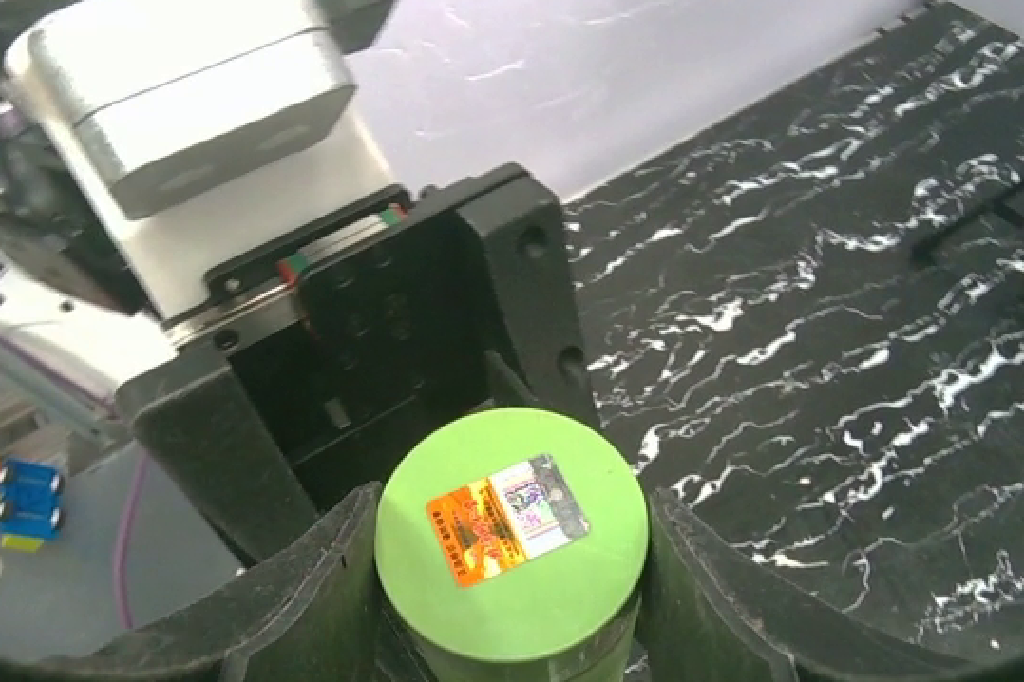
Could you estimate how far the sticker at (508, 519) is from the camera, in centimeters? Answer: 13.2 centimeters
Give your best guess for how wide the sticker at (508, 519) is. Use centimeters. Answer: 1.7 centimeters
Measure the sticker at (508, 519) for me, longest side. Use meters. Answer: 0.024 meters
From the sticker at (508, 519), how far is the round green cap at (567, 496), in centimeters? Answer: 1.1 centimeters
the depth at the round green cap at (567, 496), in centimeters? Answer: 13.4 centimeters
